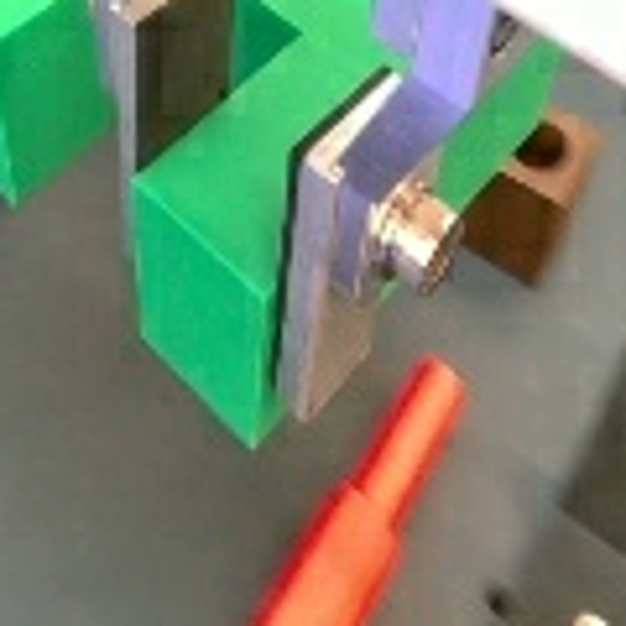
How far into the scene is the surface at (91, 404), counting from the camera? 26.1 cm
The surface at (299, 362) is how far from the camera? 14.1 cm
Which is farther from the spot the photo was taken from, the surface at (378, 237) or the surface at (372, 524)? the surface at (372, 524)
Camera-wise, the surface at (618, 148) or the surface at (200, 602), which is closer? the surface at (200, 602)
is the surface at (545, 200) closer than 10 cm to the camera no
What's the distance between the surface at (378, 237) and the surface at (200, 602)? 13.4 cm
